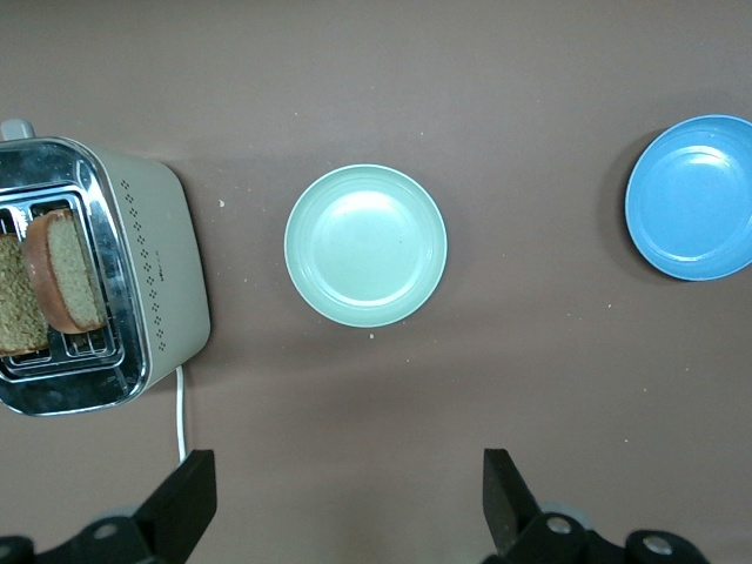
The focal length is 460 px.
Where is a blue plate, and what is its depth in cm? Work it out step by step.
Position in the image: (690, 182)
Opposite edges: (688, 120), (688, 279)
Apparent size = 279 - 120 = 159 px
Physical size ≈ 19.3 cm
Distance = focal length × physical size / apparent size = 460 × 19.3 / 159 = 55.8 cm
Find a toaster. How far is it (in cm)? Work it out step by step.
Position in the image: (126, 200)
Opposite edges: (105, 149), (105, 407)
Apparent size = 407 - 149 = 258 px
Physical size ≈ 23.9 cm
Distance = focal length × physical size / apparent size = 460 × 23.9 / 258 = 42.6 cm
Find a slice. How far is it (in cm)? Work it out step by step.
Position in the image: (59, 264)
Opposite edges: (42, 215), (80, 333)
Apparent size = √((80 - 42)² + (333 - 215)²) = 124 px
Physical size ≈ 10.0 cm
Distance = focal length × physical size / apparent size = 460 × 10.0 / 124 = 37.1 cm
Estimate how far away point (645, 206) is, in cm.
56.4
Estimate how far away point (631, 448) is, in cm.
62.2
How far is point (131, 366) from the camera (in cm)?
41.9
